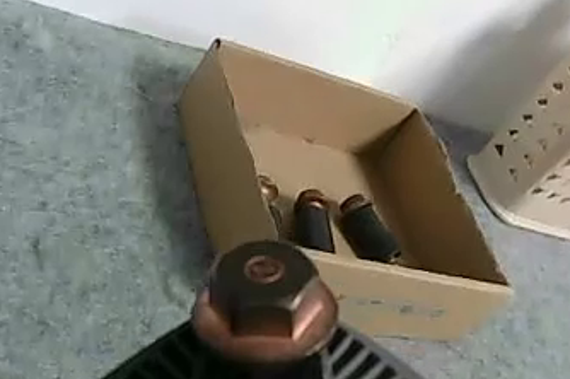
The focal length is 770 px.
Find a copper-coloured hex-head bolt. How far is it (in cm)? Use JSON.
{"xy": [263, 311], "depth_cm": 11.2}
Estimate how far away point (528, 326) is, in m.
0.49
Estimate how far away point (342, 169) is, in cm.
49.5
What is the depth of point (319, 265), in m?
0.34
